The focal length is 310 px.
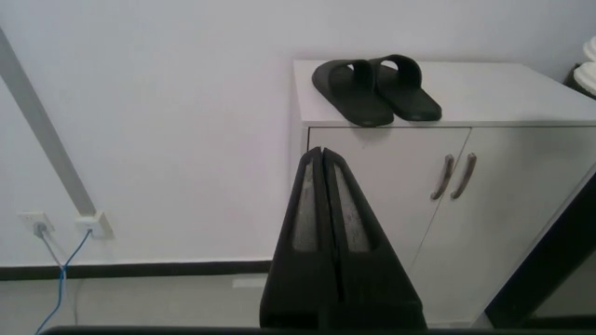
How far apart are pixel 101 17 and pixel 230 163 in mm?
333

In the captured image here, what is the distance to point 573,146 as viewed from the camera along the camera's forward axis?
0.413 meters

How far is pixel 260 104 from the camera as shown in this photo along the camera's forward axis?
0.582 meters

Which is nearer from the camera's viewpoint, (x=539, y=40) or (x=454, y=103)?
(x=454, y=103)

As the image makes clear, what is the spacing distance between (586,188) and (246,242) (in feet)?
2.261

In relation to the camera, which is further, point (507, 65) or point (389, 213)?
point (507, 65)

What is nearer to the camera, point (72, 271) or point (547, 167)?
point (547, 167)

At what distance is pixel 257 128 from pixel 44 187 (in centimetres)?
48.8

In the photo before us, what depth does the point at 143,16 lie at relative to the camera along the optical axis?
1.590ft

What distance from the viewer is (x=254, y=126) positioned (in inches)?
23.87

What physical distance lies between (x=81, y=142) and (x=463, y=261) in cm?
76.5

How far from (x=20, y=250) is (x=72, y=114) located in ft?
1.512

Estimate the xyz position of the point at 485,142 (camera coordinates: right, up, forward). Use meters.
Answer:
(0.250, 0.037, 0.394)

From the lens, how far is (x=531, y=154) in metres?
0.413

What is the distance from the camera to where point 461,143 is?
391 mm

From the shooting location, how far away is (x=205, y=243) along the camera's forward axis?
0.791m

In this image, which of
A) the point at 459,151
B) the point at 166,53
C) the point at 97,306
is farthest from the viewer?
the point at 97,306

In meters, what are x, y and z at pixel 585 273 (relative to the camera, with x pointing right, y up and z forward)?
(0.480, -0.169, 0.494)

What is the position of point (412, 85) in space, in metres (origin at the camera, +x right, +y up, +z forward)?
(0.161, 0.118, 0.416)

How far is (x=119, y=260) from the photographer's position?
0.804 metres

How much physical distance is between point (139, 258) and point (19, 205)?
28.8 cm

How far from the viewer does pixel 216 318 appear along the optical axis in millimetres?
784

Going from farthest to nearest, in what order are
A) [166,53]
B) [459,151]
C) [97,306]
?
[97,306], [166,53], [459,151]
